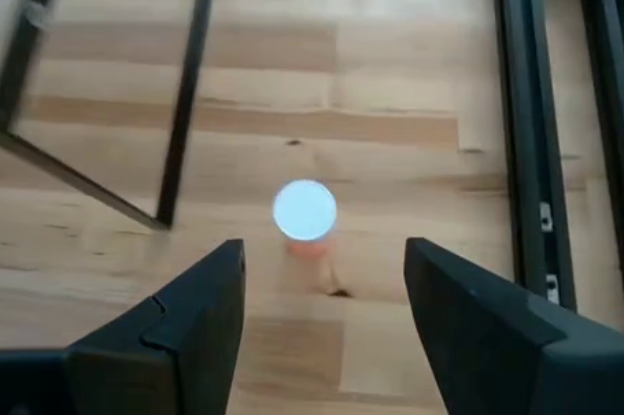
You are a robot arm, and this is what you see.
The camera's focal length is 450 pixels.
> Sweeping the white cap at pixel (x=303, y=212) farther from the shelf leg at pixel (x=185, y=84): fingers go on which side of the white cap at pixel (x=303, y=212), right or left, in the camera view?
Options: left | right
left
> Spin the picture a full turn in its own plane. Which side of the white cap at pixel (x=303, y=212) is the shelf leg at pixel (x=185, y=84) on then, left or right?
Options: right | left
left
> If the camera focused exactly on the white cap at pixel (x=303, y=212), would the shelf leg at pixel (x=185, y=84) be blurred because it lies in front of the focus or behind the focus?
Options: behind the focus | in front of the focus
behind the focus
> Moving at the same steady speed straight from the camera, which could the gripper reach first, the shelf leg at pixel (x=185, y=84) or the white cap at pixel (x=303, y=212)?
Options: the shelf leg | the white cap
the white cap
